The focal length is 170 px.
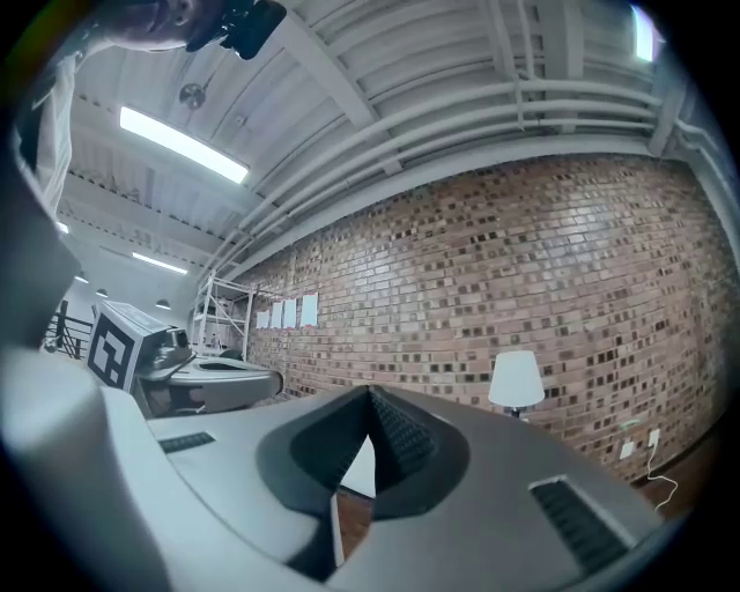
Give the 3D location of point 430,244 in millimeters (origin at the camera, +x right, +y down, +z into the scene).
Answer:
(390, -317, 1054)

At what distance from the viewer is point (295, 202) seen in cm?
151.8

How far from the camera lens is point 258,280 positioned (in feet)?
7.091

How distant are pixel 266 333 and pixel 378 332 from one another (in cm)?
139.4

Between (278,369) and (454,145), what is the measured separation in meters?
2.609

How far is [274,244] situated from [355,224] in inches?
53.80

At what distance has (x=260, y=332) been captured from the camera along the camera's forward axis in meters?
1.834

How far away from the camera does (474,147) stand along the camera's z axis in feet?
3.358

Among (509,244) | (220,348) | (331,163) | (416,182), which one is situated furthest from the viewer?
(220,348)

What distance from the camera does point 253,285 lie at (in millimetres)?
2129

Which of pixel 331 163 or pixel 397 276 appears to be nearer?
pixel 397 276

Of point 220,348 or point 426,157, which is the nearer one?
point 426,157

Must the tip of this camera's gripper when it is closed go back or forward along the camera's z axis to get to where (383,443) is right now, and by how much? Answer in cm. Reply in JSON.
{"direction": "back", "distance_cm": 2.4}

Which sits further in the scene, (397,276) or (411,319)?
(397,276)

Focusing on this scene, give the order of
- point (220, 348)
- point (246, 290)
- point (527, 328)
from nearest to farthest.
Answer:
point (527, 328) → point (220, 348) → point (246, 290)

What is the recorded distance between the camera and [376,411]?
0.093 meters

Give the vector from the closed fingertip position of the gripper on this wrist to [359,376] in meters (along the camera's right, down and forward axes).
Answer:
(-0.062, 0.489, 0.980)

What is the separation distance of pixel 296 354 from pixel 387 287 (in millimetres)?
1003

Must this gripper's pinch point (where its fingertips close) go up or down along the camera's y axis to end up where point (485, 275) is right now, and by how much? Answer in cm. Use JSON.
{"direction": "up", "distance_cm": 15.4}

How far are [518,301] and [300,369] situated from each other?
63.72 inches

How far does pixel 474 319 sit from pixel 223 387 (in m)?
0.989

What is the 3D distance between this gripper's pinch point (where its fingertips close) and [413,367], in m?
0.940

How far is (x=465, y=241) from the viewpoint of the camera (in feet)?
3.098

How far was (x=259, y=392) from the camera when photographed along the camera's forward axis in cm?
13.4

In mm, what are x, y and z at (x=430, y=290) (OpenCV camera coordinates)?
(359, -21, 989)

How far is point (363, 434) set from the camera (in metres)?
0.094

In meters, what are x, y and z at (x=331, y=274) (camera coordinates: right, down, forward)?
(-0.319, -0.165, 1.434)
